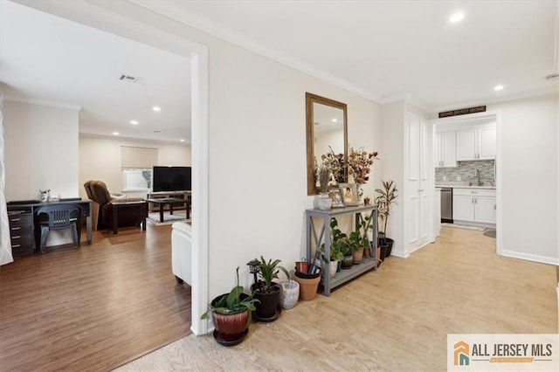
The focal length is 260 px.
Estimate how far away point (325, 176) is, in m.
3.137
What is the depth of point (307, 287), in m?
2.629
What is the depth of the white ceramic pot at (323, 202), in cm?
302.7
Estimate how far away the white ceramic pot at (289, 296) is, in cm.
246.5
